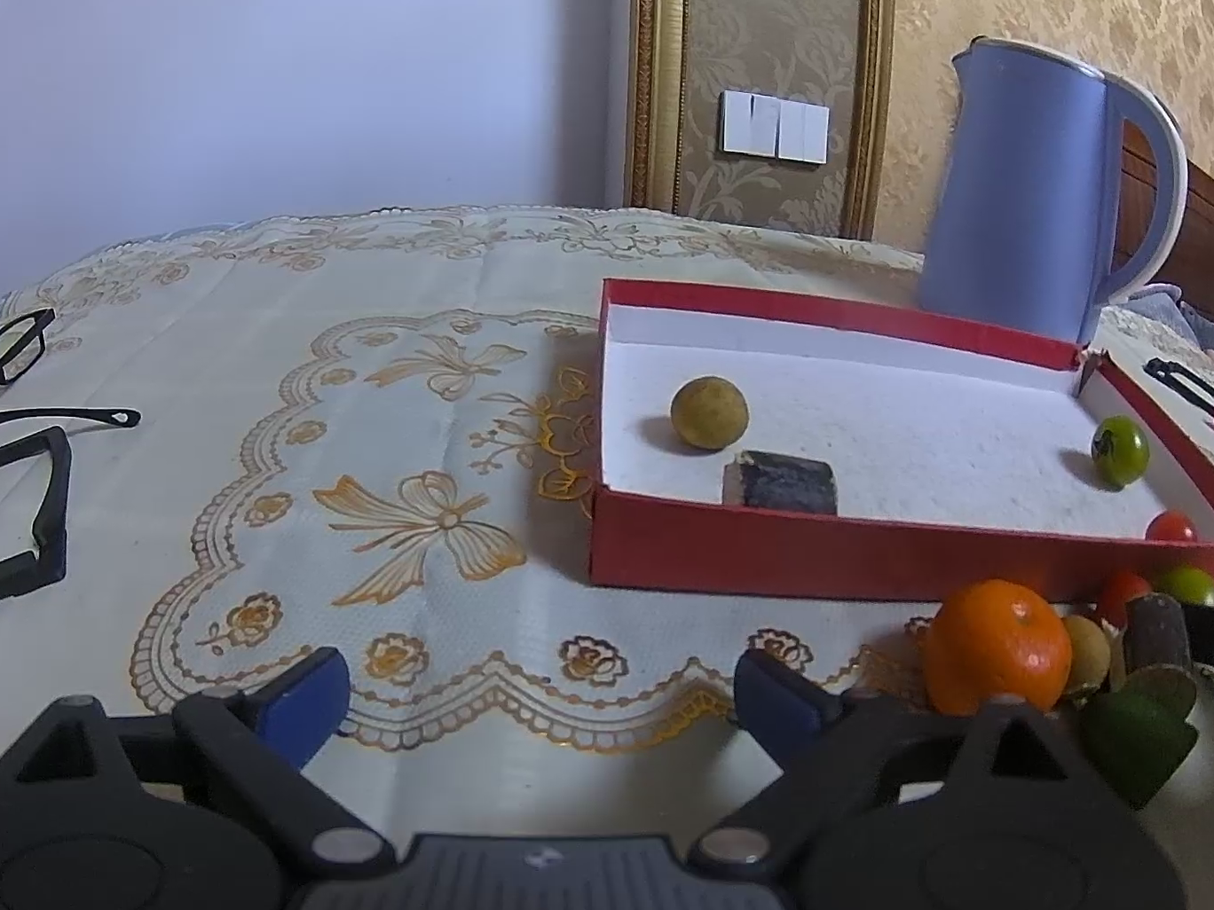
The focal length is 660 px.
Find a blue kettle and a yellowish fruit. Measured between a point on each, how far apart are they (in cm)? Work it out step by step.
Blue kettle: pixel (1028, 213), depth ≈ 32.0 cm
Yellowish fruit: pixel (706, 409), depth ≈ 23.4 cm
Gap across the image ≈ 30.5 cm
Depth gap = 32.0 - 23.4 = 8.6 cm
Distance = √(gap across the image² + depth gap²) = √(30.5² + 8.6²) = 31.7 cm
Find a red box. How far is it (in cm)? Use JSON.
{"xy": [943, 421], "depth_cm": 27.4}
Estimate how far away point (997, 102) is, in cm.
30.6
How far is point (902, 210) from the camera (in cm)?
90.7
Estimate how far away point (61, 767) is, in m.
0.07
